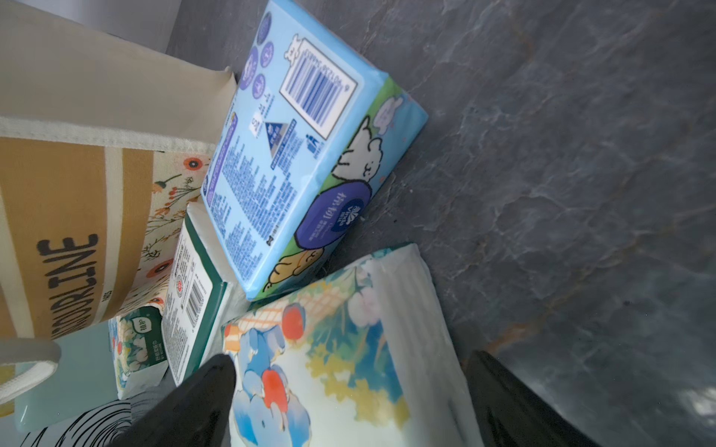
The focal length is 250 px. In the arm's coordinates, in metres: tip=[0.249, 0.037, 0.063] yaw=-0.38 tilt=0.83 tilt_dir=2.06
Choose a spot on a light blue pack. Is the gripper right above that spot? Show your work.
Light blue pack: pixel (322, 126)
Where the gripper would land: (353, 364)
Gap right in the picture ≈ -0.014 m
Gap up in the picture ≈ 0.088 m
Picture right, in the arm's axes = (cos(yaw), sin(yaw)) = (cos(-0.38), sin(-0.38)) = (0.929, -0.371)
Picture up, in the arm's axes = (-sin(yaw), cos(yaw)) = (0.371, 0.929)
Move = gap right · picture right + gap up · picture up = -0.014 · (0.929, -0.371) + 0.088 · (0.371, 0.929) = (0.020, 0.087) m
Goal = tip + move = (0.249, 0.037) + (0.020, 0.087) = (0.269, 0.124) m
Length of the move = √(0.020² + 0.087²) = 0.089 m
Lined up (within 0.02 m)? 0.089 ≥ 0.02, so no
